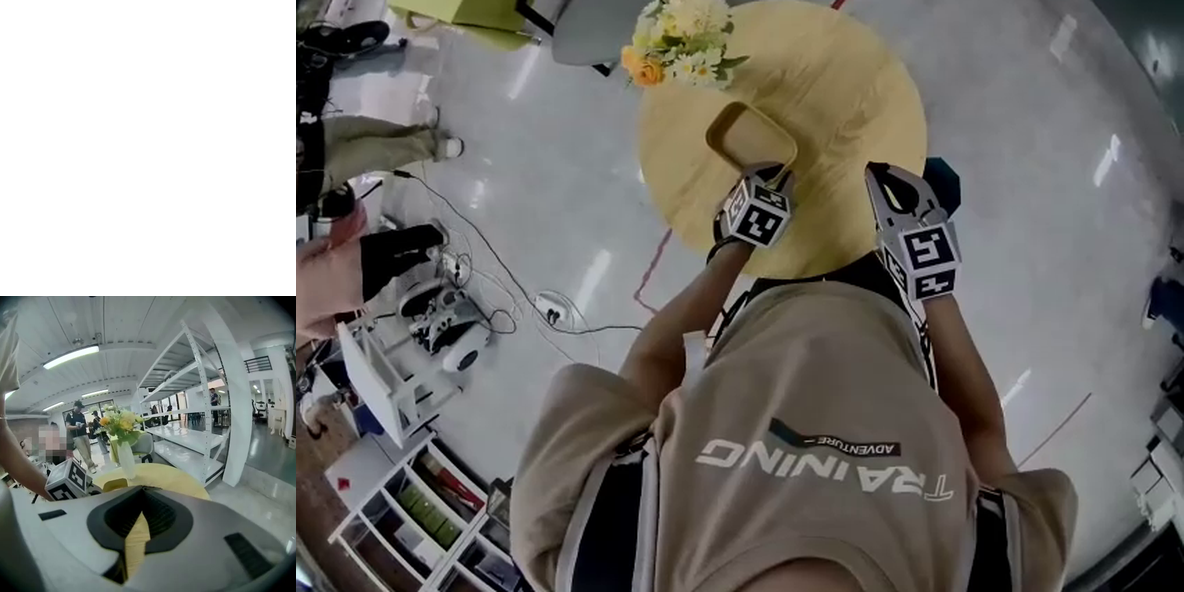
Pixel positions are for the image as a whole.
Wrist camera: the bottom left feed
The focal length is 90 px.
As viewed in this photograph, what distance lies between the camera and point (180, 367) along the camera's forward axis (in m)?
1.296

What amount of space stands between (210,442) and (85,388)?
4.386 m

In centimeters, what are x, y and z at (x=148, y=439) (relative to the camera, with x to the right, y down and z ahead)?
(0.4, -6.3, 111.5)

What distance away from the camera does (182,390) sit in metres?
1.525

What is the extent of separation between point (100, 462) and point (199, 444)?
2568 mm

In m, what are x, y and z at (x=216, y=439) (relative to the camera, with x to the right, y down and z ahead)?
(0.909, -0.059, 1.003)

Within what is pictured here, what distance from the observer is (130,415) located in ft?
1.095

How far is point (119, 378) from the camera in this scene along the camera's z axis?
306.7cm

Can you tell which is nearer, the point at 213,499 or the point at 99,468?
the point at 213,499

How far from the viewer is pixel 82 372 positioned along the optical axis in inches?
72.88

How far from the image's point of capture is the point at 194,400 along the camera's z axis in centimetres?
647.6

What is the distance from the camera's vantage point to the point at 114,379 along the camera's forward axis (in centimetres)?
301.0

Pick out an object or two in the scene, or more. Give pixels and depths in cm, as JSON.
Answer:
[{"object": "table", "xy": [170, 475], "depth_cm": 43.1}]

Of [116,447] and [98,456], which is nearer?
[116,447]

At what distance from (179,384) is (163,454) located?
4.370ft

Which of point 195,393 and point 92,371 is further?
point 195,393

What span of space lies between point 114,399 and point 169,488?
17.167ft

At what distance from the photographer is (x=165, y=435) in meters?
1.536
